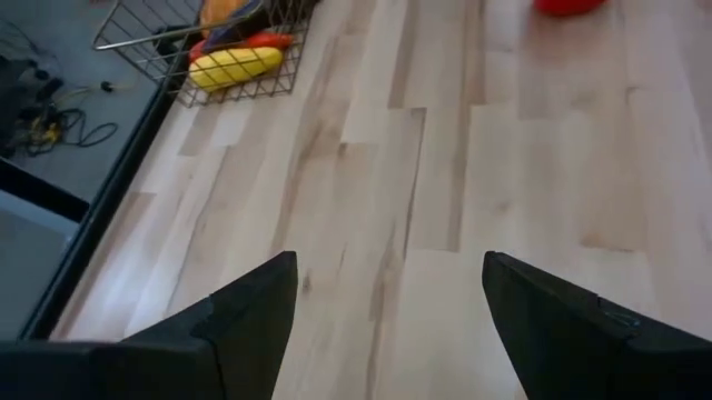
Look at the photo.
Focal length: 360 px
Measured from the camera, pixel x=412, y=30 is 0.434 metres away.
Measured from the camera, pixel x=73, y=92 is 2.361 metres away.
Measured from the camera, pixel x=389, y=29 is 0.447 metres away.
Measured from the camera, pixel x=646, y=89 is 0.313 metres away.
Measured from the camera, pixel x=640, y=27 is 0.345 metres away.
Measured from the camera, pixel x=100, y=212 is 0.422 metres away.
